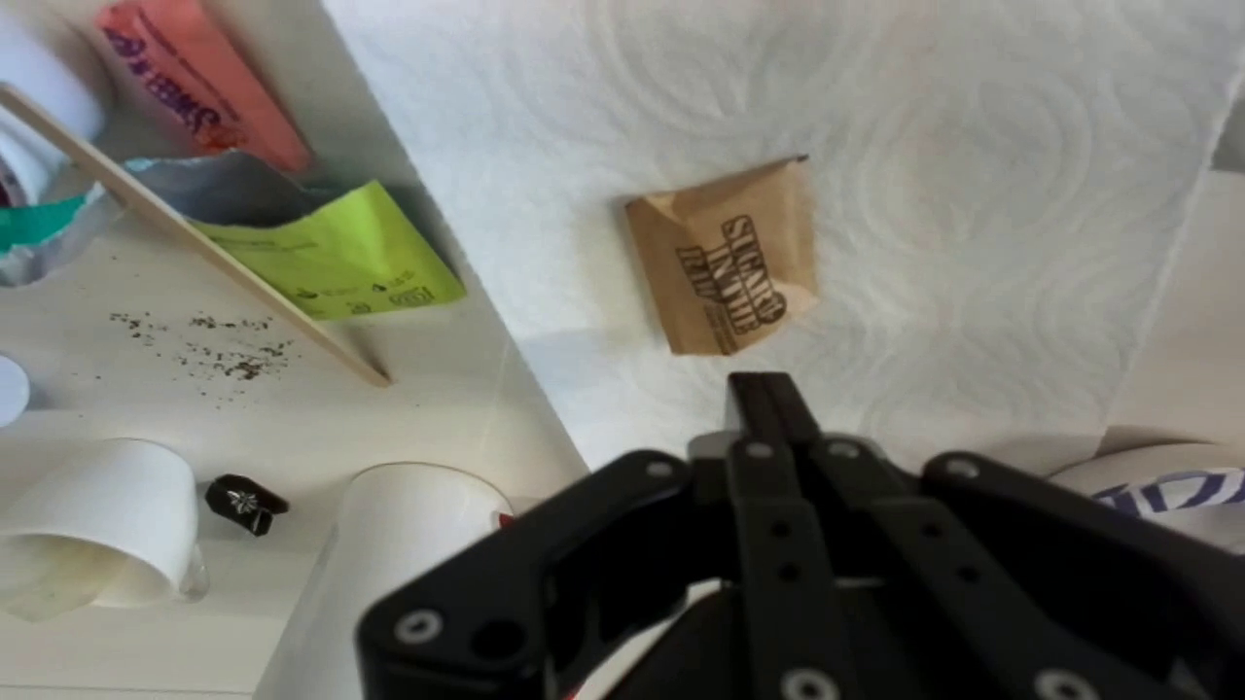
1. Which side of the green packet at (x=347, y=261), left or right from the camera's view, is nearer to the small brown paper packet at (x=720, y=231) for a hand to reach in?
right
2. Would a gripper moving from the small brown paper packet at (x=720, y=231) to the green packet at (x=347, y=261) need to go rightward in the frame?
no
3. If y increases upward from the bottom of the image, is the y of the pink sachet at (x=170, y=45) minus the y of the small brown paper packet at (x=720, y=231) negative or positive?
positive
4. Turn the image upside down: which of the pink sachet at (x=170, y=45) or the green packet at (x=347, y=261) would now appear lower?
the pink sachet
